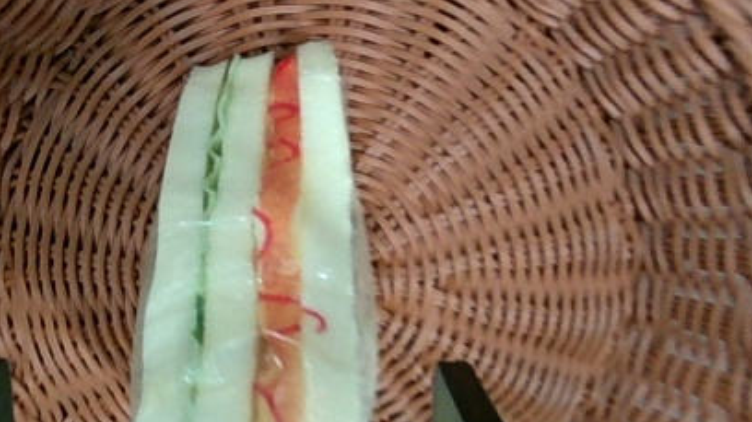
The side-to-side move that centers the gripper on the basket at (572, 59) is 0.107 metres right.
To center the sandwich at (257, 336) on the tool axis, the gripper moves 0.007 metres right and 0.009 metres up.
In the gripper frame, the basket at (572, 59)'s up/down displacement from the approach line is 0.067 metres up.
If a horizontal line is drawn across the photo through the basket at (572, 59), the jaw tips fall below it.
